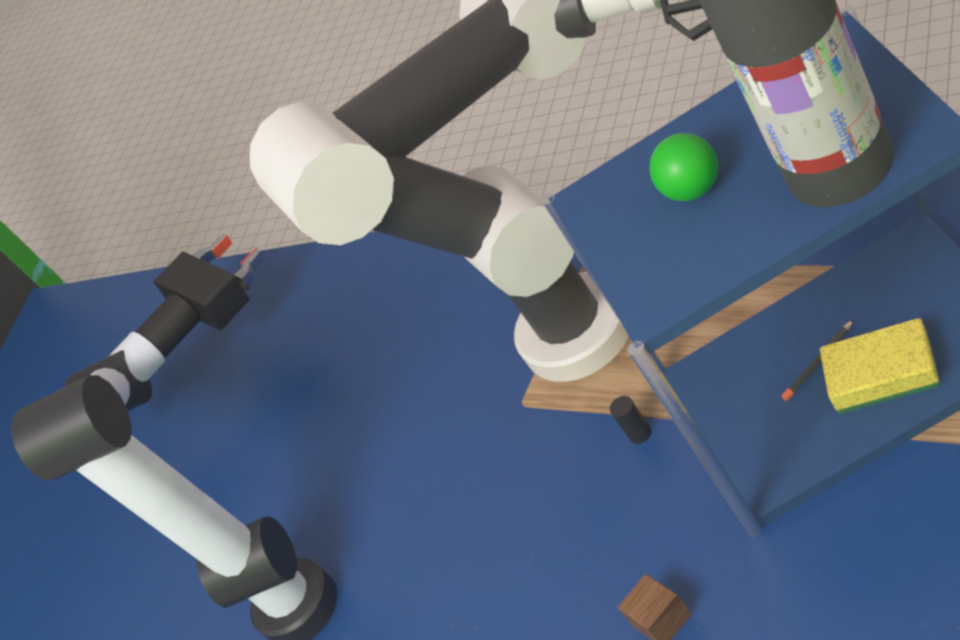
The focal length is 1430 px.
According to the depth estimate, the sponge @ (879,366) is 4.3 feet from the camera.
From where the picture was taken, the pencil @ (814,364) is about 4.5 feet away.
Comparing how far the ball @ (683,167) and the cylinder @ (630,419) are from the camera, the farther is the cylinder.
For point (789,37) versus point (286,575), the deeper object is point (286,575).
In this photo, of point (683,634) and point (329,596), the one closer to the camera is point (683,634).
